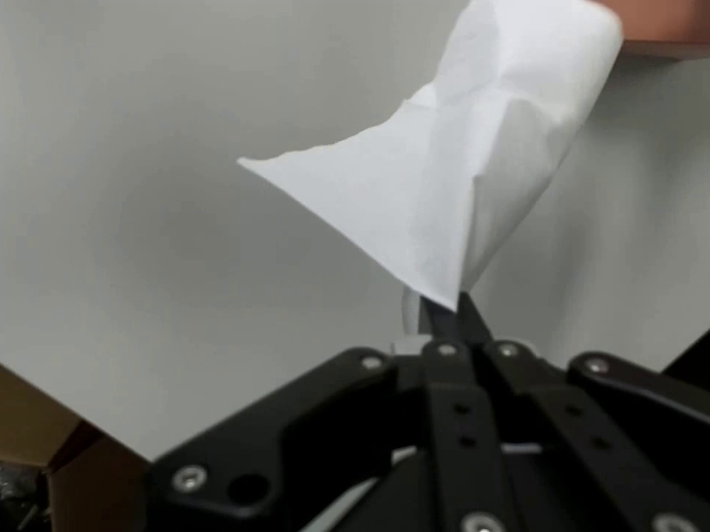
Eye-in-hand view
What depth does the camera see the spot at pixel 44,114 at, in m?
0.497
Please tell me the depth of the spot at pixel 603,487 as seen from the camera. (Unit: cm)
7.7
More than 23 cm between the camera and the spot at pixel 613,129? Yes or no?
Yes.
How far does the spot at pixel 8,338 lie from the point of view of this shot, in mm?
570
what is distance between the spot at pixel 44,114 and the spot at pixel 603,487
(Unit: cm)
55.6
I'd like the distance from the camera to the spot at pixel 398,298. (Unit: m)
0.539
